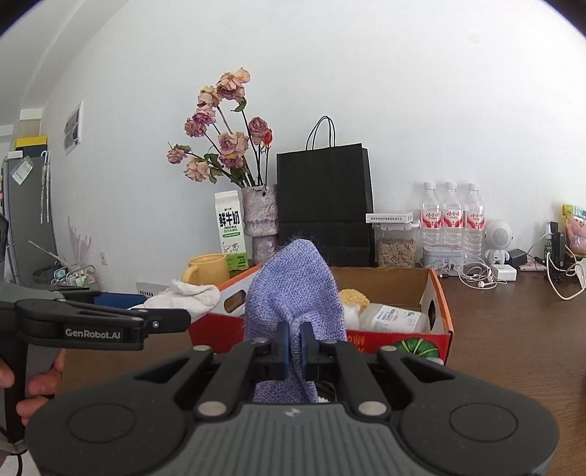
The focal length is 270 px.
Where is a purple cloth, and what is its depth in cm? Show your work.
Position in the image: (293, 290)
Endpoints: (245, 327), (343, 317)
Apparent size = √((343 − 245)² + (327 − 317)²) = 99 px
Actual size ≈ 5.5 cm
Distance from the camera = focal length × actual size ÷ apparent size = 270 × 5.5 ÷ 99 = 15.0 cm
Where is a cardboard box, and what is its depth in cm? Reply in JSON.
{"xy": [416, 290], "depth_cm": 43.1}
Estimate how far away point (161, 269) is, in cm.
118.1
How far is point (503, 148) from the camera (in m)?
0.528
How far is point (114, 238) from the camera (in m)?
1.323
